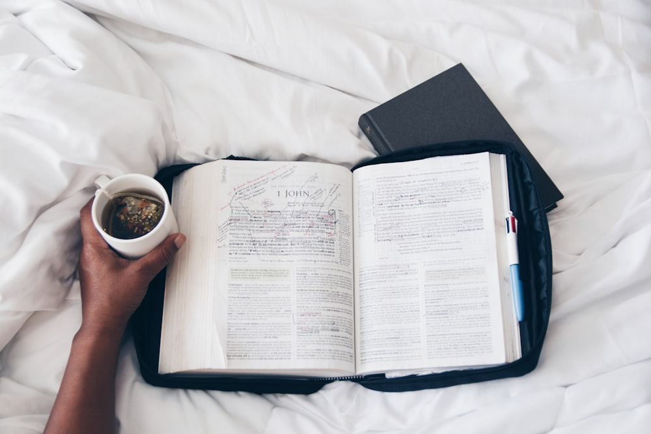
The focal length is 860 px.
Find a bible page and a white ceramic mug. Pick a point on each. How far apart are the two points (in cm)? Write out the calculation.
Bible page: at (426, 266), depth ≈ 106.2 cm
White ceramic mug: at (139, 187), depth ≈ 102.8 cm
Offset across the image ≈ 35.9 cm
Depth offset = 106.2 - 102.8 = 3.4 cm
Total distance = √(offset across the image² + depth offset²) = √(35.9² + 3.4²) = 36.1 cm
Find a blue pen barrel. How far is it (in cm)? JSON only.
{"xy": [517, 291], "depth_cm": 103.1}
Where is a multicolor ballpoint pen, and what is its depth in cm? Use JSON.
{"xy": [514, 265], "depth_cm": 103.8}
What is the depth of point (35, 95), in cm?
104.1
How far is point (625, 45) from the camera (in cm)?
122.2
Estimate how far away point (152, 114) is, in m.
1.10
